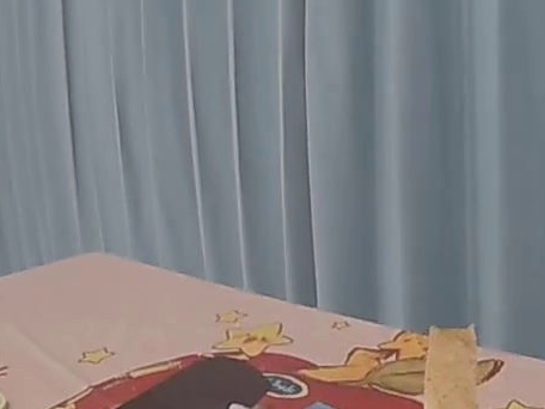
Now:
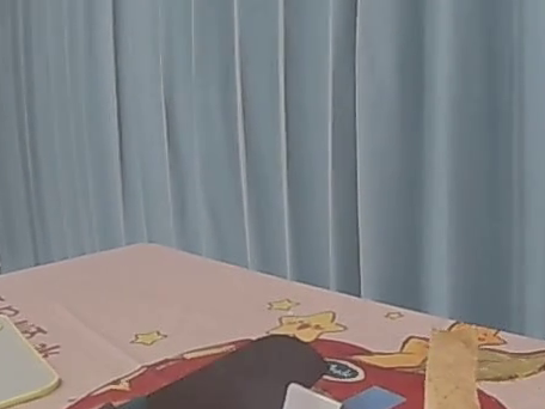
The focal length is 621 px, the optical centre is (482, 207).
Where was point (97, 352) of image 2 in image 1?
[44, 372]
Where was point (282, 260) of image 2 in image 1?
[238, 263]
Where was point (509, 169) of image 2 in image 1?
[461, 166]
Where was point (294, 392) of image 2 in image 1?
out of view
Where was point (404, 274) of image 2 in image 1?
[359, 277]
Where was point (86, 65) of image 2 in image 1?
[37, 66]
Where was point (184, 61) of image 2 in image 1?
[135, 61]
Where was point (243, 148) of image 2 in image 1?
[195, 149]
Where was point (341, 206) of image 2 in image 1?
[294, 206]
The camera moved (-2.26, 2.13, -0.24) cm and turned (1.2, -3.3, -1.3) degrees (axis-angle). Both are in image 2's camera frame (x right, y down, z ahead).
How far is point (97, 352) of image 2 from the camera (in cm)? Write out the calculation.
Same point in image 1: (44, 372)
Lens distortion: too large to triangulate
Estimated depth ≈ 55.1 cm
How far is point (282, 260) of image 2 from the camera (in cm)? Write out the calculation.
Same point in image 1: (238, 263)
Lens distortion: too large to triangulate
Estimated depth ≈ 157.9 cm
